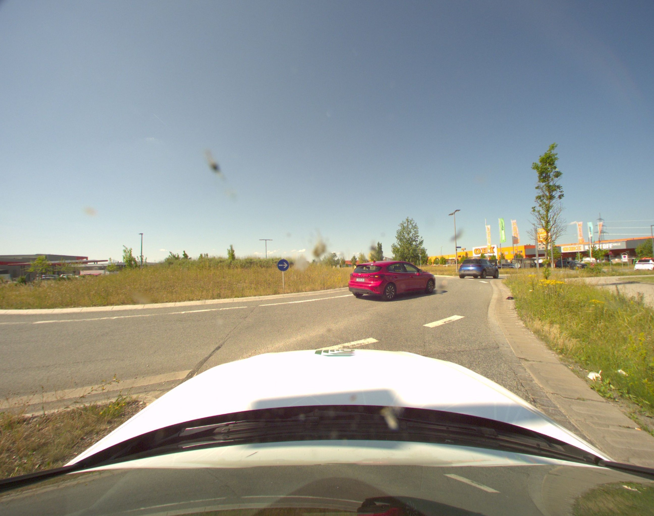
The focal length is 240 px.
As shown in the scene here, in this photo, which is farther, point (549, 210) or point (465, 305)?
point (549, 210)

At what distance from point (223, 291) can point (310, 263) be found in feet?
39.1

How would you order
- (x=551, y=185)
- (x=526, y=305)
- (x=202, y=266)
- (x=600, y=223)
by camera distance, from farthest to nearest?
(x=600, y=223) > (x=202, y=266) > (x=551, y=185) > (x=526, y=305)

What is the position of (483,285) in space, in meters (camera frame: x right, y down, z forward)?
(8.36, 1.56, 13.49)

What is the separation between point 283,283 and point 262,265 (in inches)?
179

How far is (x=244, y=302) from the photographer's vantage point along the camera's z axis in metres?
9.31

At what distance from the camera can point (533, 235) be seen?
11.4m

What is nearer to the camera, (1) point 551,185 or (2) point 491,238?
(1) point 551,185

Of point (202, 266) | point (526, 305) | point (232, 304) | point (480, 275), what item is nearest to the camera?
point (526, 305)

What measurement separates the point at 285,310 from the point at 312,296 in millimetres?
2601

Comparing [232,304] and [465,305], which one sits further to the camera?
[232,304]

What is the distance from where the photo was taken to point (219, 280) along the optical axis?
43.6 feet

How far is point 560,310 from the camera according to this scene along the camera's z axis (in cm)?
587

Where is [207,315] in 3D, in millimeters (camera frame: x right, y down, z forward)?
(-3638, 1695, 7159)

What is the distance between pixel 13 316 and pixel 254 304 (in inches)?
307

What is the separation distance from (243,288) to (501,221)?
4883 centimetres

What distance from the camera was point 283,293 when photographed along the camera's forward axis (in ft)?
35.9

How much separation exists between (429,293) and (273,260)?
12.3 metres

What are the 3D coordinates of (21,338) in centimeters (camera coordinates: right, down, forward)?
(-682, 177, 538)

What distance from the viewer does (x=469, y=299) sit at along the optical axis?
28.1 ft

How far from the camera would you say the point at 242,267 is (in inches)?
665

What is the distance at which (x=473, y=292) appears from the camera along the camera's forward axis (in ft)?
34.0

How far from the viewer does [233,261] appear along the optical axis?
19.8 metres
